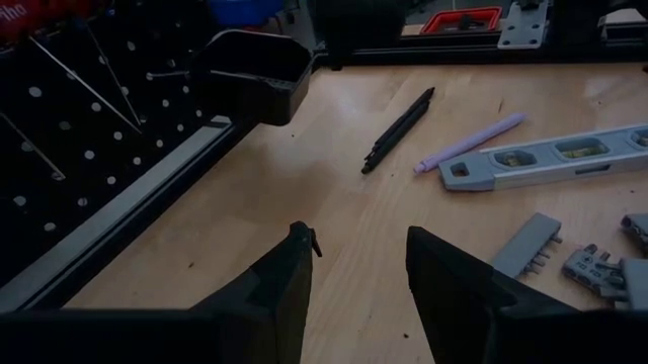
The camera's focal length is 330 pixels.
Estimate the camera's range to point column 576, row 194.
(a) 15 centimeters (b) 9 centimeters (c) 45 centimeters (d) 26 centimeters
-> d
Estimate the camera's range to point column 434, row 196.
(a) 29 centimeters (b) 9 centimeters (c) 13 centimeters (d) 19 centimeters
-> a
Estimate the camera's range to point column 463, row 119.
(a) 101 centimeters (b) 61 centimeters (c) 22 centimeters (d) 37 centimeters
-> d
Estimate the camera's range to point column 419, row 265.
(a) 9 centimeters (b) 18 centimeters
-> a
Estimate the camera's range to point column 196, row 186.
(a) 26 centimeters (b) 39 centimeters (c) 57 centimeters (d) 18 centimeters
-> b
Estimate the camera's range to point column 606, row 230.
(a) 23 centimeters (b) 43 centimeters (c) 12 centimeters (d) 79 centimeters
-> a
